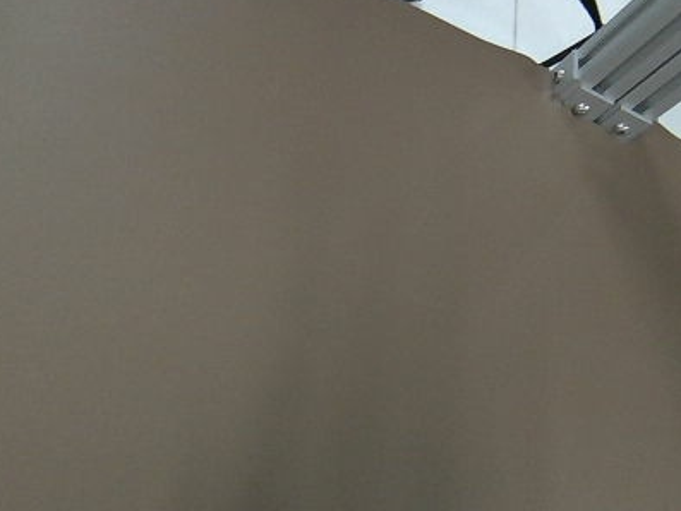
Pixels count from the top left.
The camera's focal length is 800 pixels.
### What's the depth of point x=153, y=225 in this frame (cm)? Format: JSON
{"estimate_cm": 35.2}

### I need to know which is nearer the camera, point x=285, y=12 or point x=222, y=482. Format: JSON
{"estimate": "point x=222, y=482"}

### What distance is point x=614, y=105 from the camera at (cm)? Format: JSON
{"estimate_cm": 49.8}

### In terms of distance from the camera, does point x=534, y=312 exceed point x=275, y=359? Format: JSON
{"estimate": true}

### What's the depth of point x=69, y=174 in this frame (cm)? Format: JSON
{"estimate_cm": 34.6}

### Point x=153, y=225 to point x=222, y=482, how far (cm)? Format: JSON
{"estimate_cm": 11.5}

